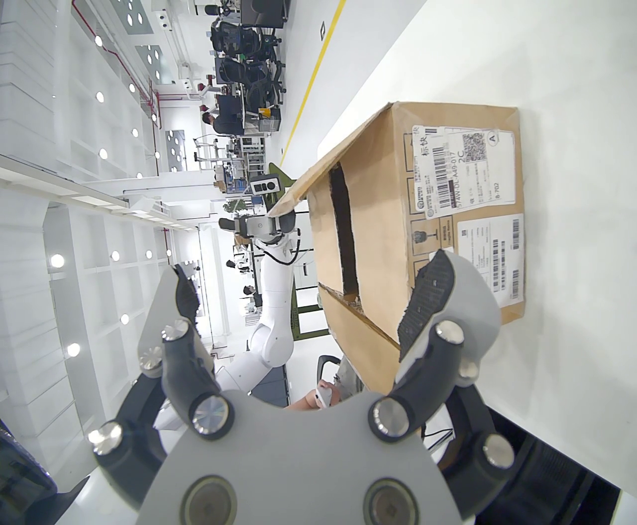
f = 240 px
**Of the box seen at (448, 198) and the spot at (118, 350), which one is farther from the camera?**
the spot at (118, 350)

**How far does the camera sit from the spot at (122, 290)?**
around 5.29 m

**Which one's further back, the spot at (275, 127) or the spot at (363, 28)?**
the spot at (275, 127)

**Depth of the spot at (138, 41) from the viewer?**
around 4.89 m

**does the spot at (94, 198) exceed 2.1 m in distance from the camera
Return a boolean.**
true

